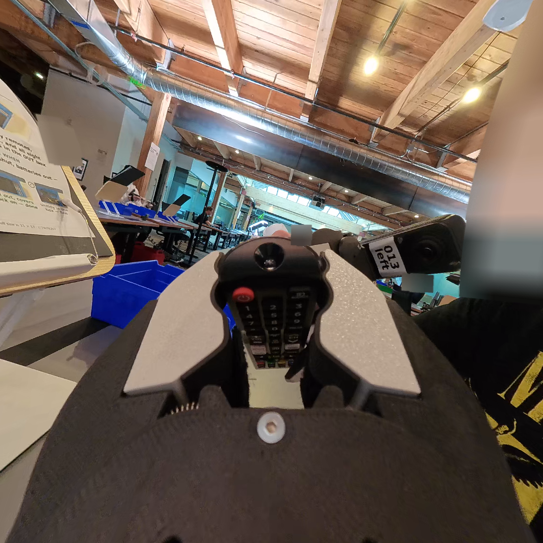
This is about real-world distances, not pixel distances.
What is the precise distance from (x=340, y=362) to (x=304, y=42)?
12.975 ft

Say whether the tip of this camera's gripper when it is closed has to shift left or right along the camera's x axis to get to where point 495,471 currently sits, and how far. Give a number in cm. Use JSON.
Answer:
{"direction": "right", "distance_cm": 4.5}

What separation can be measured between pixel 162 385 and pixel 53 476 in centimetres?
2.4

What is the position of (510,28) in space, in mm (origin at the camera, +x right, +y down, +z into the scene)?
(1693, -1721, 1615)

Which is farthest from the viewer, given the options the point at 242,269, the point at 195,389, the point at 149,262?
the point at 149,262

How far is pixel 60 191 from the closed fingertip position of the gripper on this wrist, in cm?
30.7

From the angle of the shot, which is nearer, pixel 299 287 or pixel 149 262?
pixel 299 287

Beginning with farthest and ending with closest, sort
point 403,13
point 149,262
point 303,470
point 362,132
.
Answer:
point 362,132, point 403,13, point 149,262, point 303,470

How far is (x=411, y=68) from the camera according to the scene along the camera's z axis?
2625 millimetres

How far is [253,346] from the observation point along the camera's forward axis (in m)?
0.14

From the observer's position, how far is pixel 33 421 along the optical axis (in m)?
0.24

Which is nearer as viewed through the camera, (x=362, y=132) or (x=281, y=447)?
(x=281, y=447)

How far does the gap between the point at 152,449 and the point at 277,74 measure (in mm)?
4552

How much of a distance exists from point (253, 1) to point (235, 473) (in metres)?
3.91

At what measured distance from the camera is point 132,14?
9.310ft

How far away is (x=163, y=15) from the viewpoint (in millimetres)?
3120

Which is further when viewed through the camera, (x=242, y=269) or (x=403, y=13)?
(x=403, y=13)

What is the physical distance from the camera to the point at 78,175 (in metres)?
3.18

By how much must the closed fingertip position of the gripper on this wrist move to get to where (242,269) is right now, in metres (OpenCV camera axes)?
(-0.012, 0.010, -0.050)

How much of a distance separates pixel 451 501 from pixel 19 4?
5.67m

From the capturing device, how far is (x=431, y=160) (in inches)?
148.20

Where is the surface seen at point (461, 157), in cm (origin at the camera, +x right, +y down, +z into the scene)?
(249.7, -149.6, 299.5)

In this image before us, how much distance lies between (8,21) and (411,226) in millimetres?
6776

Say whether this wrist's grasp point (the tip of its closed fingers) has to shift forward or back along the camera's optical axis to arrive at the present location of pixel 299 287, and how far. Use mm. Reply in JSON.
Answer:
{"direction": "back", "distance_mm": 47}

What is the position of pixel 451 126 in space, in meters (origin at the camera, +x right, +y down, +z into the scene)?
(2.534, -2.041, 3.202)

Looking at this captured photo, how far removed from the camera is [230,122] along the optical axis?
4.09 m

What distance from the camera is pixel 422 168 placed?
3.53m
